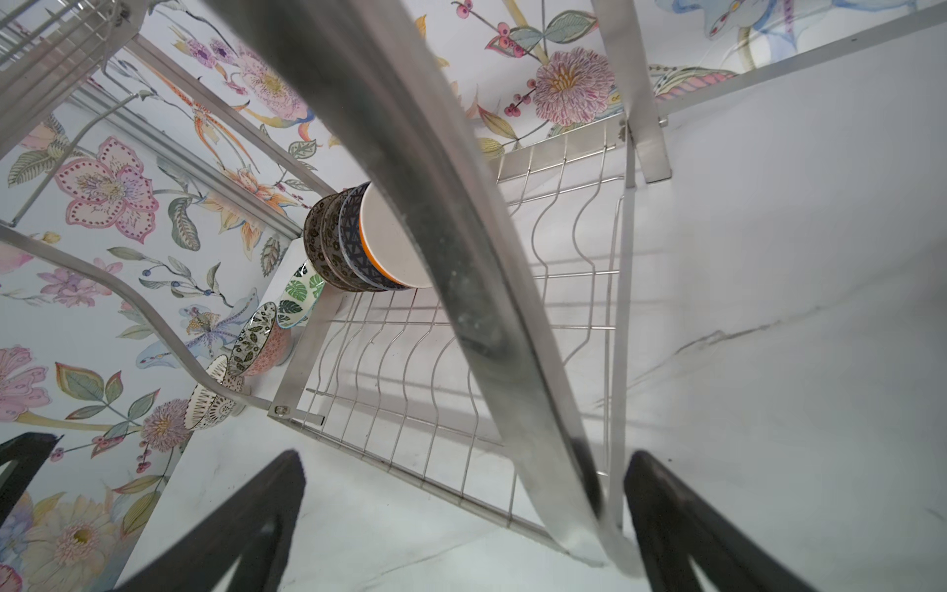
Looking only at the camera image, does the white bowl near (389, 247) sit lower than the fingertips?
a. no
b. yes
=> a.
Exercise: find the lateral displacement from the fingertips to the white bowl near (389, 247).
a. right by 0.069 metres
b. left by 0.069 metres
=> b.
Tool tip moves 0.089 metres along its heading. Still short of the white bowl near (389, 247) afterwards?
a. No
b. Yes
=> b.
